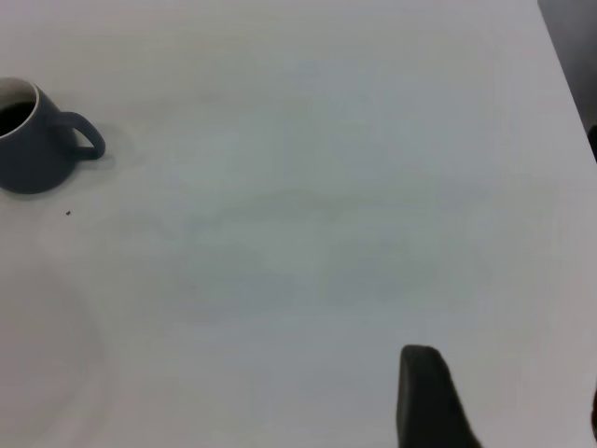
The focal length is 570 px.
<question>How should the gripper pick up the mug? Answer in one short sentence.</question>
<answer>Grip it gently by its handle and keep it upright in case there's liquid inside.</answer>
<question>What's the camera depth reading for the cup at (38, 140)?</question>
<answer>Approximately 20.6 inches</answer>
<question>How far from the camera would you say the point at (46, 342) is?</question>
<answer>Approximately 19.5 inches</answer>
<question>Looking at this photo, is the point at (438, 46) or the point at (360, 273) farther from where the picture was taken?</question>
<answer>The point at (438, 46)</answer>
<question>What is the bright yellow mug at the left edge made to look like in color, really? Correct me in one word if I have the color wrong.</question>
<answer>Gray</answer>
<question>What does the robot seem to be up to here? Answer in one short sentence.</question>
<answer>It may be getting ready to reach for something on the table, though it isn't holding anything in view.</answer>
